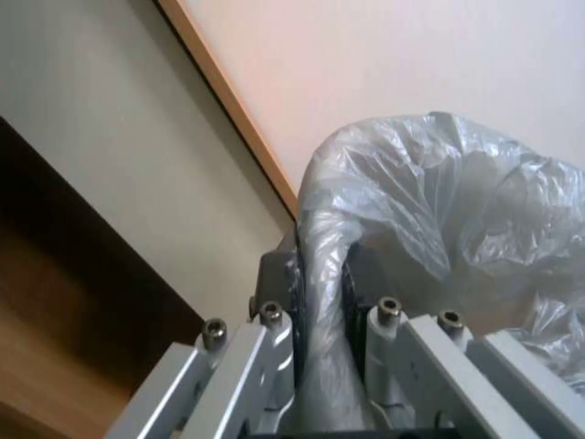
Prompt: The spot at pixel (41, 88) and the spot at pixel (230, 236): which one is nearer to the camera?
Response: the spot at pixel (41, 88)

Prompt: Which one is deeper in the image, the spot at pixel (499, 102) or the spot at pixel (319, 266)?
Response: the spot at pixel (499, 102)

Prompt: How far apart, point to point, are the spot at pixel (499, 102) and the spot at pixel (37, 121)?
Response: about 0.645 m

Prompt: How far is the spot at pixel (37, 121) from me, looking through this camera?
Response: about 0.260 m

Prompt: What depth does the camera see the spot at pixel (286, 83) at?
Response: about 0.421 m

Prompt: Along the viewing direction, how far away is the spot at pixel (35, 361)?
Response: about 0.397 m

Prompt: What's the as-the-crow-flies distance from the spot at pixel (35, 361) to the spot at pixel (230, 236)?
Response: about 0.303 m

